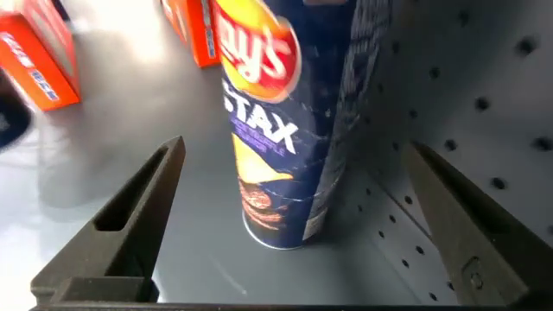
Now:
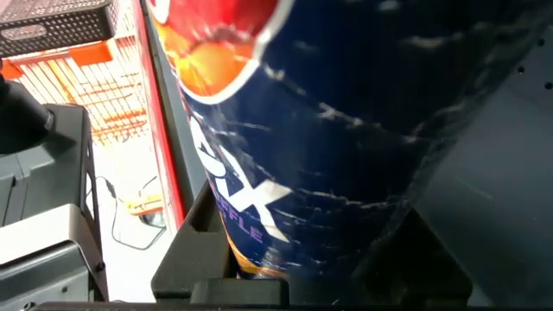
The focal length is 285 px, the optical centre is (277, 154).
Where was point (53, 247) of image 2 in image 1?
out of view
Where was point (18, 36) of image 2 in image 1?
out of view
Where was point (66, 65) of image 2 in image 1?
out of view
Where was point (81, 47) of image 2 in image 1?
out of view
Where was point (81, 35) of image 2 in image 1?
out of view
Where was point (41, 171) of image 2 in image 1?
out of view
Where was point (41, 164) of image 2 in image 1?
out of view
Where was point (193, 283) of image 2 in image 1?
on the gripper
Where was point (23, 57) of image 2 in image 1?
out of view
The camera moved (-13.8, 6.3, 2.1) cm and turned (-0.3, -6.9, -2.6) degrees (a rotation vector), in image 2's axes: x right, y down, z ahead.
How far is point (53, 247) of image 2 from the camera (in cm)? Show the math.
Match in image 1: out of view, so can't triangulate
Estimated depth ≈ 30.1 cm
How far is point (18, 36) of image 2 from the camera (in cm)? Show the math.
Match in image 1: out of view, so can't triangulate
Estimated depth ≈ 54.3 cm
